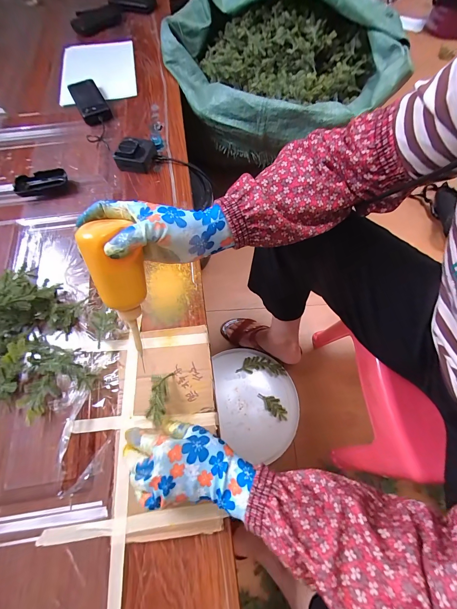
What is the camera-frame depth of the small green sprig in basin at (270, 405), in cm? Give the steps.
Opposite edges: (258, 394), (286, 420)
Real size parallel to the image plane ≈ 10.3 cm
Apparent size = √((286 - 258)² + (420 - 394)²) = 38 px
Focal length ≈ 270 px
Depth = focal length · real size / apparent size = 270 · 10.3 / 38 = 73.2 cm
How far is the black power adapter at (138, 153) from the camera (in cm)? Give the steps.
Opposite edges: (113, 155), (157, 155)
Real size parallel to the image plane ≈ 10.1 cm
Apparent size = 157 - 113 = 44 px
Depth = focal length · real size / apparent size = 270 · 10.1 / 44 = 62.0 cm
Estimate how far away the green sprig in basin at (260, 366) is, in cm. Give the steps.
Opposite edges: (236, 369), (285, 373)
Real size parallel to the image plane ≈ 14.0 cm
Apparent size = √((285 - 236)² + (373 - 369)²) = 49 px
Depth = focal length · real size / apparent size = 270 · 14.0 / 49 = 77.1 cm
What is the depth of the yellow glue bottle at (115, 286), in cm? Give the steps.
Opposite edges: (84, 224), (143, 370)
Real size parallel to the image plane ≈ 19.6 cm
Apparent size = √((143 - 84)² + (370 - 224)²) = 157 px
Depth = focal length · real size / apparent size = 270 · 19.6 / 157 = 33.7 cm
